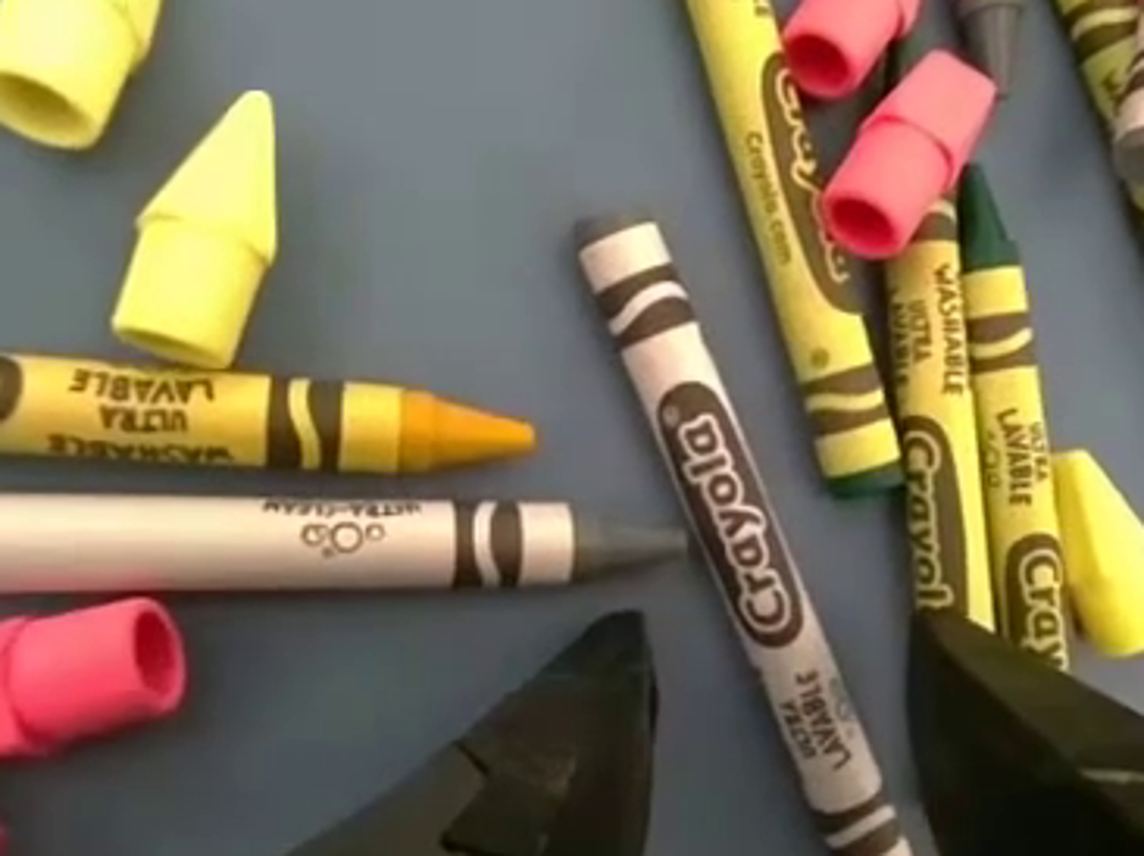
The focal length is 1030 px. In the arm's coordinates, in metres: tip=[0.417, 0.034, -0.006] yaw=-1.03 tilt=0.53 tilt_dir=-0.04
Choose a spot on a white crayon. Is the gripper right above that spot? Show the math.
White crayon: pixel (754, 567)
Spot straight below the gripper: (775, 677)
Error right in the picture ≈ -0.002 m
Error up in the picture ≈ 0.012 m
Picture right, in the arm's axes = (cos(yaw), sin(yaw)) = (cos(-1.03), sin(-1.03)) = (0.515, -0.857)
Picture up, in the arm's axes = (-sin(yaw), cos(yaw)) = (0.857, 0.515)
Move = error right × picture right + error up × picture up = -0.002 × (0.515, -0.857) + 0.012 × (0.857, 0.515) = (0.009, 0.008) m
New position = tip + move = (0.417, 0.034) + (0.009, 0.008) = (0.426, 0.042) m
Distance to move = √(0.009² + 0.008²) = 0.012 m
Lined up (within 0.02 m)? 0.012 < 0.02, so yes
